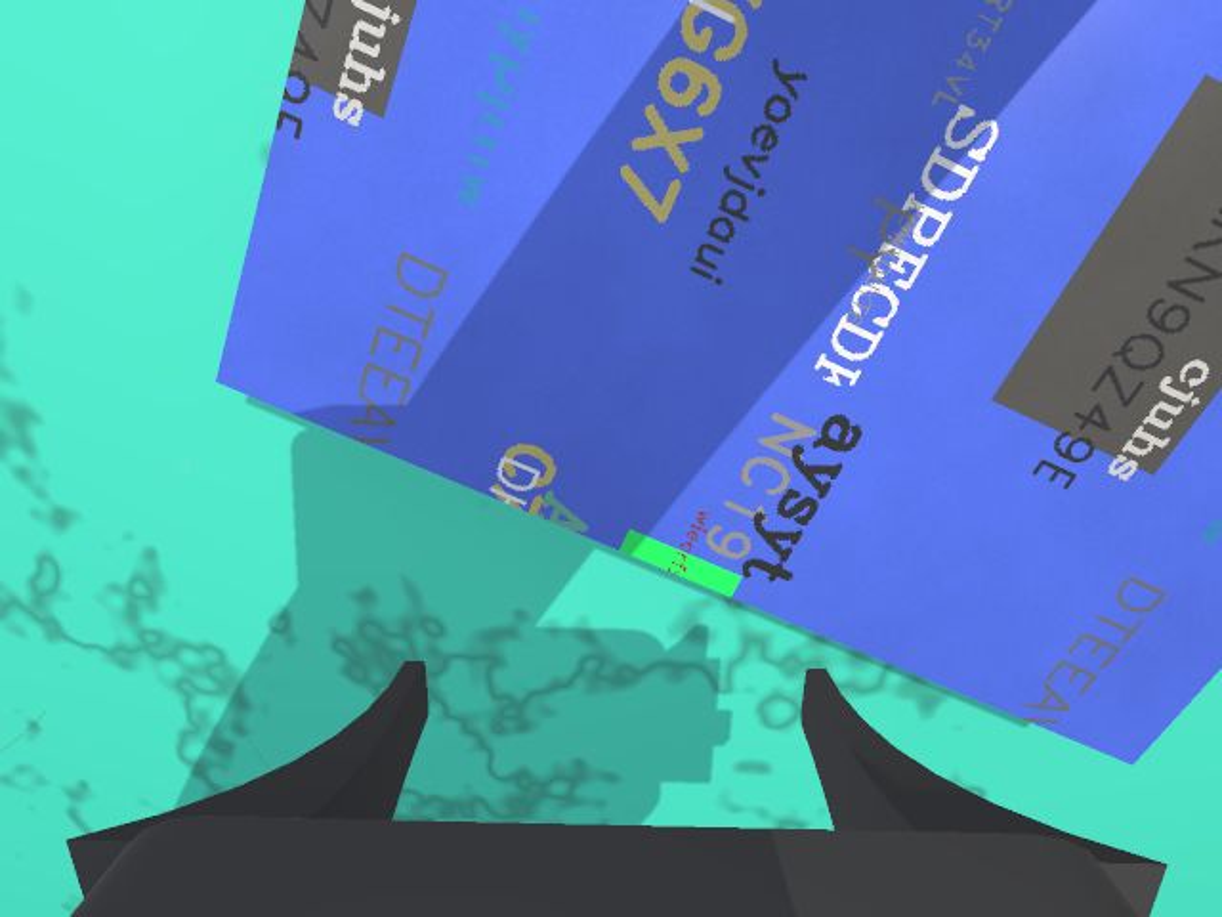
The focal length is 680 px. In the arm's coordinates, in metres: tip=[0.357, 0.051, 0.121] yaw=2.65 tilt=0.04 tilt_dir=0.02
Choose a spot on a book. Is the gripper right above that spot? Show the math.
Book: pixel (789, 308)
Going straight down, the gripper lands at: (623, 567)
Offset right in the image: about 0.030 m
Offset up in the image: about 0.067 m
Image right, in the arm's axes = (cos(yaw), sin(yaw)) = (cos(2.65), sin(2.65)) = (-0.882, 0.472)
Image up, in the arm's axes = (-sin(yaw), cos(yaw)) = (-0.472, -0.882)
Move = offset right * image right + offset up * image up = 0.030 * (-0.882, 0.472) + 0.067 * (-0.472, -0.882) = (-0.058, -0.045) m
Target = tip + move = (0.357, 0.051) + (-0.058, -0.045) = (0.299, 0.006) m
Length of the move = sqrt((-0.058)^2 + (-0.045)^2) = 0.073 m
Lined up (within 0.02 m)? 0.073 >= 0.02, so no
